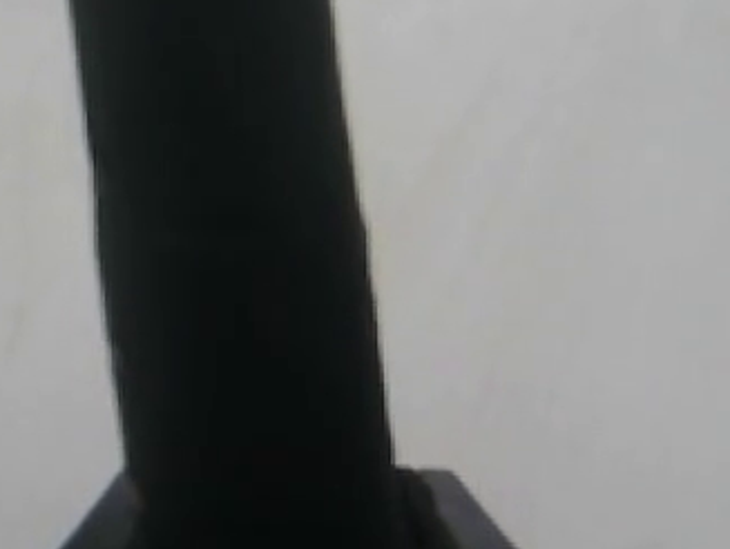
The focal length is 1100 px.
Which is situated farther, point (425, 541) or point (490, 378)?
point (490, 378)

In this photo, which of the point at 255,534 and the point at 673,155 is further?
the point at 673,155

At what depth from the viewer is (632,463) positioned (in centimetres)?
25.1

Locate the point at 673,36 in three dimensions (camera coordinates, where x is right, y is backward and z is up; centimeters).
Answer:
(7.5, -27.6, 5.8)

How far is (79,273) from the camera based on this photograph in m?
0.216

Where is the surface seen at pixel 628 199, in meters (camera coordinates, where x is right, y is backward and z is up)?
(0.061, -0.263, 0.018)

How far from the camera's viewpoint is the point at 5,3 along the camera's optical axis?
0.724ft

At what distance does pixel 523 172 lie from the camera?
0.255 meters

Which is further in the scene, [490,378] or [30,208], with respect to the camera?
[490,378]

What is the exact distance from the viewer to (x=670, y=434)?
256 millimetres

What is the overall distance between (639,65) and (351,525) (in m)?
0.211

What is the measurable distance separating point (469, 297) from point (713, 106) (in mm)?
83

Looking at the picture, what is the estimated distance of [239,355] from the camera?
0.081 m

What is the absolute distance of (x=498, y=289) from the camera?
0.812ft

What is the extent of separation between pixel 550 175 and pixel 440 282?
0.126 feet

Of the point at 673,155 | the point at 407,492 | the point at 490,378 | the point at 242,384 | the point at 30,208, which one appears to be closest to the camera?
the point at 242,384

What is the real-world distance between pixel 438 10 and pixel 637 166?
0.197 feet

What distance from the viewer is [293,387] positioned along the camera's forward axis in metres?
0.082

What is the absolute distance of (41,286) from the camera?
213mm

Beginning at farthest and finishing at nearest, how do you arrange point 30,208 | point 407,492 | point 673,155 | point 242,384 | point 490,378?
point 673,155, point 490,378, point 30,208, point 407,492, point 242,384

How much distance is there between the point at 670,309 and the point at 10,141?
0.153 metres

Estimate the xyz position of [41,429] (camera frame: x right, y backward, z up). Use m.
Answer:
(-0.062, -0.208, -0.030)

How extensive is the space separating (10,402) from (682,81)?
0.574 feet
